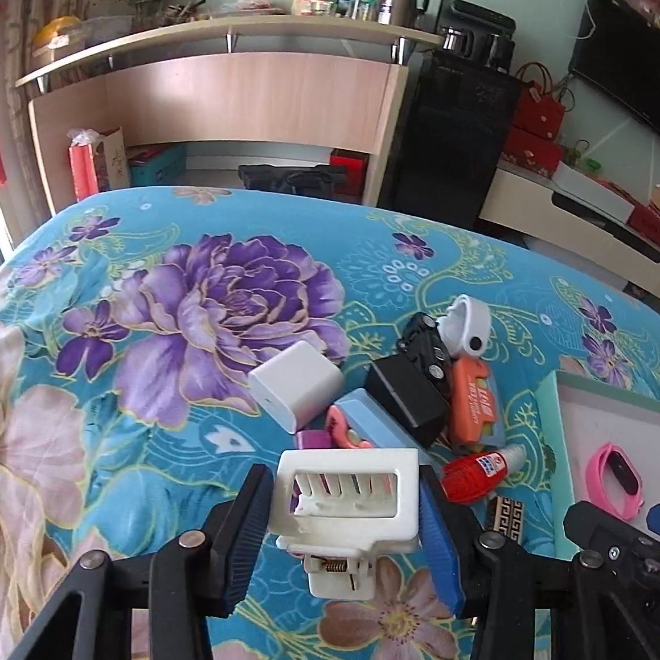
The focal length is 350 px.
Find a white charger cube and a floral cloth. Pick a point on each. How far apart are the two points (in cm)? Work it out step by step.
White charger cube: pixel (294, 383), depth ≈ 19.8 cm
Floral cloth: pixel (46, 434), depth ≈ 16.9 cm
Gap across the image ≈ 17.1 cm
Depth gap = 19.8 - 16.9 = 2.9 cm
Distance = √(gap across the image² + depth gap²) = √(17.1² + 2.9²) = 17.3 cm
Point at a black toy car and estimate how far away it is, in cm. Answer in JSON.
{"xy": [425, 343], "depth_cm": 23.0}
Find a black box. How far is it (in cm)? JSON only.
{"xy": [405, 400], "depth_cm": 18.7}
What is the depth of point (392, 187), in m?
1.19
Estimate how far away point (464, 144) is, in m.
0.94
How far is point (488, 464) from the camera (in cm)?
19.2
